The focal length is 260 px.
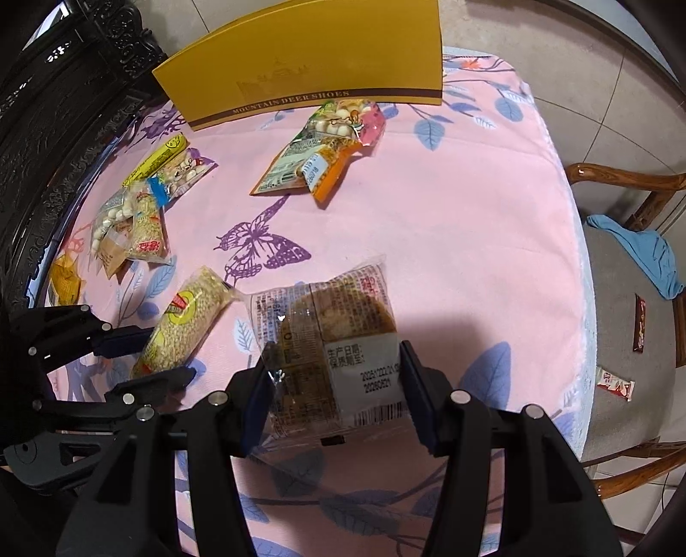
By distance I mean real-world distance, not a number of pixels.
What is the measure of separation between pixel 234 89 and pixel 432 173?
0.775 feet

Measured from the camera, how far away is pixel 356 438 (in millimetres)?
111

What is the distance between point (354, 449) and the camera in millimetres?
109

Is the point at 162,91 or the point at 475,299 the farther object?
the point at 162,91

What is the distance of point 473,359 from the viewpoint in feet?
0.380

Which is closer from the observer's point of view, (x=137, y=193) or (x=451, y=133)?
(x=451, y=133)

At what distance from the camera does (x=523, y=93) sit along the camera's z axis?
19.0cm

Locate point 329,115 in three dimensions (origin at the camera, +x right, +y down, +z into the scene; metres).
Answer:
(-0.009, -0.139, 0.192)

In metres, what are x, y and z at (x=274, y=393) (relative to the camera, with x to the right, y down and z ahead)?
(-0.027, 0.045, 0.097)

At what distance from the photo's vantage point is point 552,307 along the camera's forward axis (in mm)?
113

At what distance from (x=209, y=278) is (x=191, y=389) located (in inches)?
2.93

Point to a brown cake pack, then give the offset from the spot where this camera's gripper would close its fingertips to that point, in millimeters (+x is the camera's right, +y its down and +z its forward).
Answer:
(330,339), offset (-5, -13, -26)

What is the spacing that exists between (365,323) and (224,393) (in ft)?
0.201

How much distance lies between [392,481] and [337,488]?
0.027 metres

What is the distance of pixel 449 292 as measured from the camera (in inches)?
5.21

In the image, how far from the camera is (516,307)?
11.9cm

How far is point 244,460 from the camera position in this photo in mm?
116

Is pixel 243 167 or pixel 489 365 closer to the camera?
pixel 489 365
